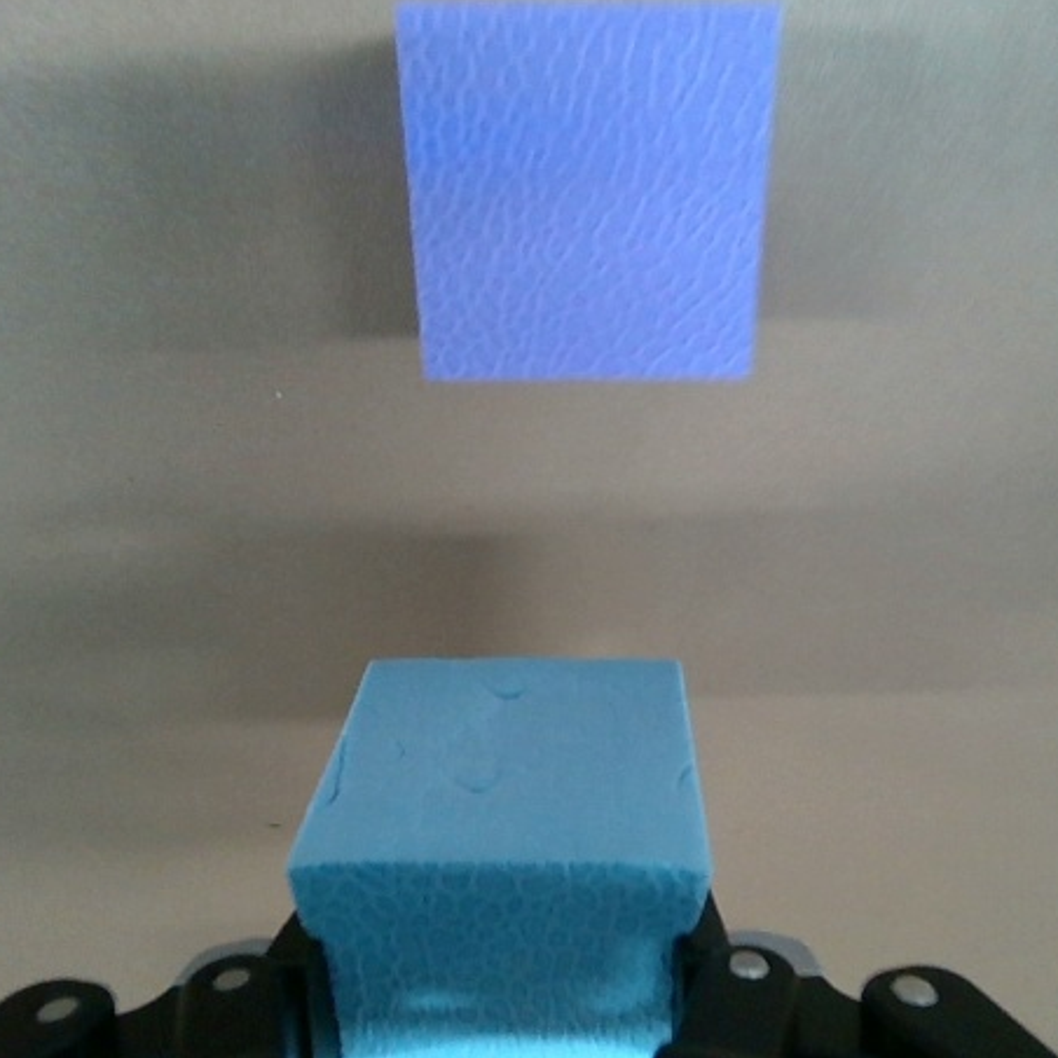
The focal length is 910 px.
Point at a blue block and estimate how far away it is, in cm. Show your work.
Position in the image: (586, 136)
Endpoints: (410, 191), (764, 191)
Apparent size = 764 − 410 = 354 px
True size ≈ 5.8 cm
Depth = focal length × true size / apparent size = 910 × 5.8 / 354 = 14.9 cm
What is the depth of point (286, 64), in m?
0.194
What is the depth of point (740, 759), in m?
0.288
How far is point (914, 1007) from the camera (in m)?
0.103
